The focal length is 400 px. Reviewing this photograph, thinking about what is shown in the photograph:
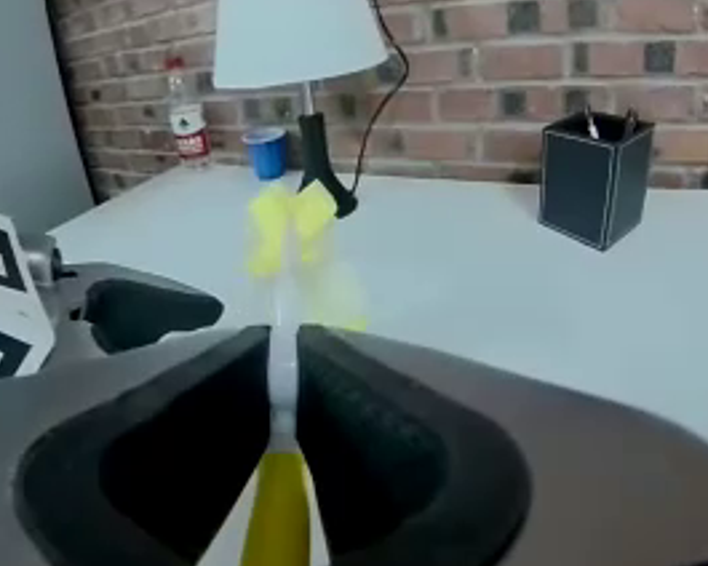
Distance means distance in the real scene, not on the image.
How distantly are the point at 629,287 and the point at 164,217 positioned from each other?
23.00 inches

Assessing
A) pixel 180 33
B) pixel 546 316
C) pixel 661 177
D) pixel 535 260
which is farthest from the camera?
pixel 180 33

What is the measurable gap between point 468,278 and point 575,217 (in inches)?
5.34

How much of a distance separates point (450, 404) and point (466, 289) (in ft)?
1.093

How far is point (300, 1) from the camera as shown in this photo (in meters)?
0.325

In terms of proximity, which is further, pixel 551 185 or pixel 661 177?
pixel 661 177

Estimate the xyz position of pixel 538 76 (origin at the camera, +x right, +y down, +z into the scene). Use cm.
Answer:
(25.5, -25.2, 47.4)

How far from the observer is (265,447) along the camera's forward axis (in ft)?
0.401

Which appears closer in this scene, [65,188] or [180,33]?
[180,33]

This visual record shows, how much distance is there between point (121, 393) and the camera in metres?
0.072

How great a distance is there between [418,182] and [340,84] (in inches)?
7.57

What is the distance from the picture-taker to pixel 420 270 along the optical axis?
1.411 ft

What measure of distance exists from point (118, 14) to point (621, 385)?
95.8 centimetres

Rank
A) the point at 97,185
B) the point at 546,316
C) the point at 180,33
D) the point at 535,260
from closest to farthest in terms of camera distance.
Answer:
the point at 546,316
the point at 535,260
the point at 180,33
the point at 97,185

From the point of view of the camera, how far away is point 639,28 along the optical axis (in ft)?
1.302

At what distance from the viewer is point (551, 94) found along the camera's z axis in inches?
19.06

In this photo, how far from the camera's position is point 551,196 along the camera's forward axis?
0.430 metres

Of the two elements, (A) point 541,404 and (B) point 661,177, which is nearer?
(A) point 541,404

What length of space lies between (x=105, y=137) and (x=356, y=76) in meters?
0.676

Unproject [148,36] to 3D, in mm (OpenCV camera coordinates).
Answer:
(-402, -460, 617)

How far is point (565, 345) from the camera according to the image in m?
0.330

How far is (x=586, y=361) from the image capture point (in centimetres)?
31.3

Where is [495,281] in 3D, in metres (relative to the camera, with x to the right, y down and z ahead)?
(0.136, 0.003, 0.404)
